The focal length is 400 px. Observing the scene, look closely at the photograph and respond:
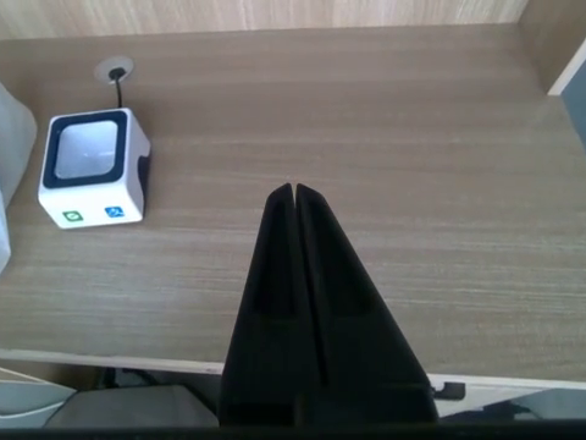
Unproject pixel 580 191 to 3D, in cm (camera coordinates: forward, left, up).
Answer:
(44.8, -30.4, 3.1)

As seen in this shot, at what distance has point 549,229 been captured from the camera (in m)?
0.424

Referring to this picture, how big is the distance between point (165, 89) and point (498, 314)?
478 millimetres

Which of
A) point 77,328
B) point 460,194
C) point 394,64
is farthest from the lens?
point 394,64

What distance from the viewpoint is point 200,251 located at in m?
0.411

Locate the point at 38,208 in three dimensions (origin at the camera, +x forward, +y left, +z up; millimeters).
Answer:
(439, 296, 13)

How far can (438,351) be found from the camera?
0.361 m

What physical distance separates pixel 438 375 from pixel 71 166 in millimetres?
403

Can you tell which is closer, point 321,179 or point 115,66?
point 321,179

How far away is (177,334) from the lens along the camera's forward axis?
0.366 m

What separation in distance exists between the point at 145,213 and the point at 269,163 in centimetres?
15.2

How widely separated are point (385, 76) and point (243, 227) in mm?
292

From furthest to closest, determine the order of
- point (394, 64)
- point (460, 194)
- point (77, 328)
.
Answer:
1. point (394, 64)
2. point (460, 194)
3. point (77, 328)

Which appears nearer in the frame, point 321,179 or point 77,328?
point 77,328

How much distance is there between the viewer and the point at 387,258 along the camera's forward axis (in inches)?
15.97

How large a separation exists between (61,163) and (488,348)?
0.447m

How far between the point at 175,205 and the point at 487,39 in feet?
1.589

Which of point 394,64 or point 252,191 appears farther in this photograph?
point 394,64

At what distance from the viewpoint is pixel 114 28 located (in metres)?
0.595

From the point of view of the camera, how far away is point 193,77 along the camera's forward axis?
55.2 cm

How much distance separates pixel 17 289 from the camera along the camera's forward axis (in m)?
0.388

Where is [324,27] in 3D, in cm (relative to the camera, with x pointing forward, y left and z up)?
(59.6, -4.5, 28.5)

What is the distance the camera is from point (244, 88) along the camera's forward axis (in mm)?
538
